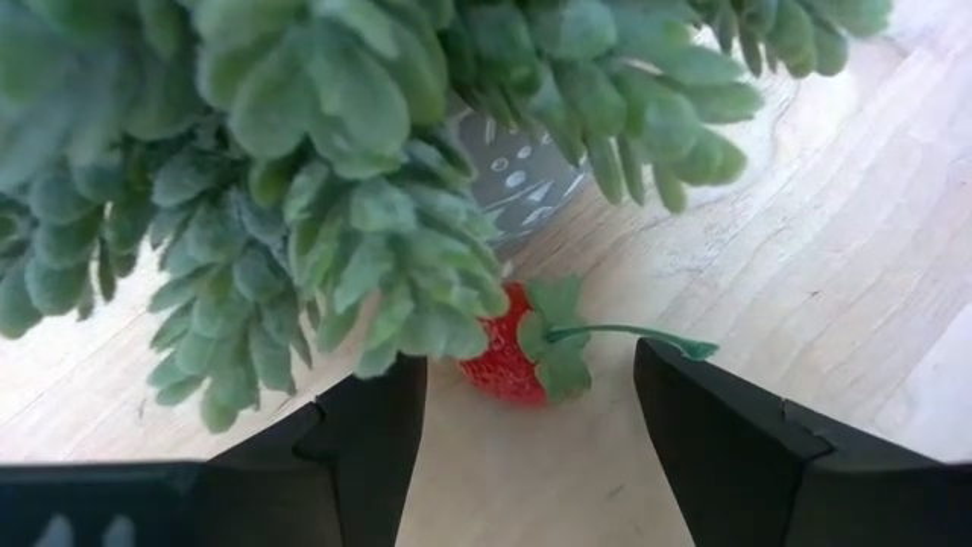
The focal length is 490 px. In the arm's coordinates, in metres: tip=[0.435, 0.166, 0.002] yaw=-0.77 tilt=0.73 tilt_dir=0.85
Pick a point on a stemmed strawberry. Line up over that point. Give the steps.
Stemmed strawberry: pixel (509, 362)
Going straight down, the gripper lands at: (535, 363)
Offset right in the picture ~ -0.006 m
Offset up in the picture ~ 0.000 m
Picture right, in the arm's axes = (cos(yaw), sin(yaw)) = (cos(-0.77), sin(-0.77)) = (0.718, -0.696)
Picture up, in the arm's axes = (-sin(yaw), cos(yaw)) = (0.696, 0.718)
Move = offset right * picture right + offset up * picture up = -0.006 * (0.718, -0.696) + 0.000 * (0.696, 0.718) = (-0.004, 0.004) m
Goal = tip + move = (0.435, 0.166) + (-0.004, 0.004) = (0.431, 0.170) m
Distance to move = sqrt((-0.004)**2 + 0.004**2) = 0.006 m
Lined up before moving (within 0.02 m)? 0.006 < 0.02, so yes
